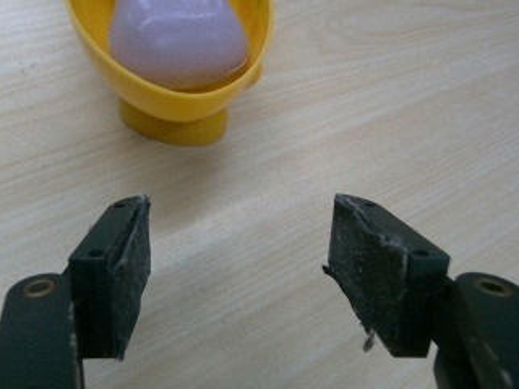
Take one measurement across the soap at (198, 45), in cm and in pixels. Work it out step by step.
Actual size ≈ 4.7 cm
Edge pixels: (111, 45), (247, 45)
Size in the image = 247 − 111 = 136 px
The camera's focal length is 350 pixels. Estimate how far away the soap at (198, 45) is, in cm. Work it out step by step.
Depth = focal length × actual size ÷ size in the image = 350 × 4.7 ÷ 136 = 12.1 cm
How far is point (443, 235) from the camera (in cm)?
16.4
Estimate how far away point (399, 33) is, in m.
0.232
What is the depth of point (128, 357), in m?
0.118
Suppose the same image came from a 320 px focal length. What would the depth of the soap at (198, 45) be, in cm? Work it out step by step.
Depth = focal length × actual size ÷ size in the image = 320 × 4.7 ÷ 136 = 11.1 cm
